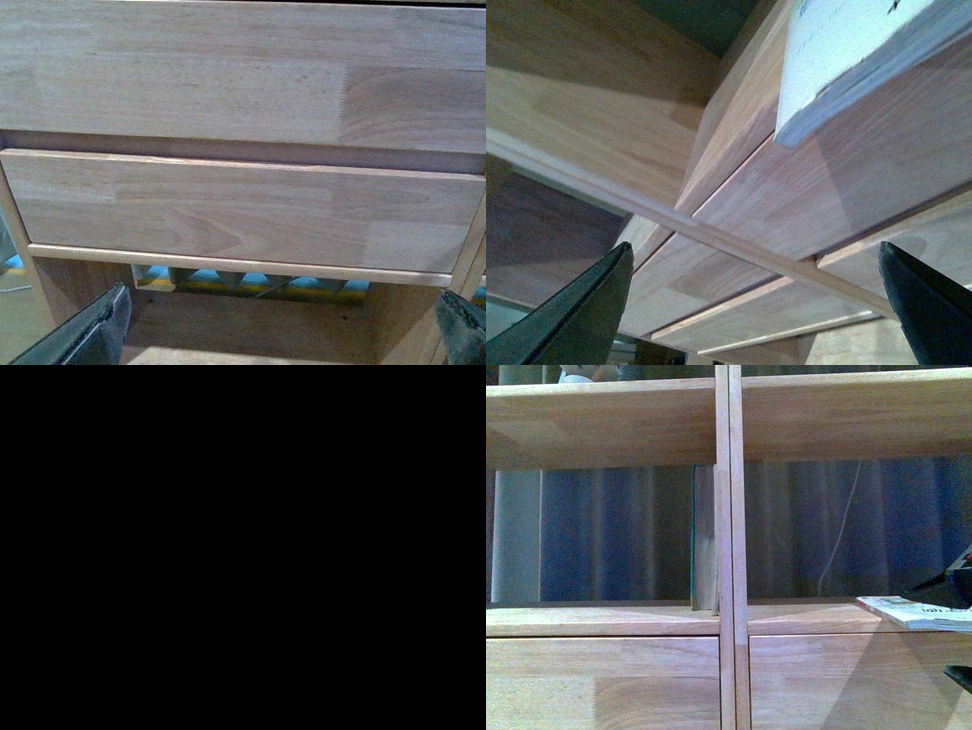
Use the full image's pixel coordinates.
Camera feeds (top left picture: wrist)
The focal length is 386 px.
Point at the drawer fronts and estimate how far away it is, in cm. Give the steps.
Pixel: (229, 209)
Edge pixels: (16, 198), (469, 225)
Apparent size = sqrt((469 - 16)^2 + (225 - 198)^2) = 454 px
Real size ≈ 53.7 cm
Depth = focal length * real size / apparent size = 386 * 53.7 / 454 = 45.7 cm
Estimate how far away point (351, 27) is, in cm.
32.9
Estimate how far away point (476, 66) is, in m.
0.34
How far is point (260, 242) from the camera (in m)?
0.47
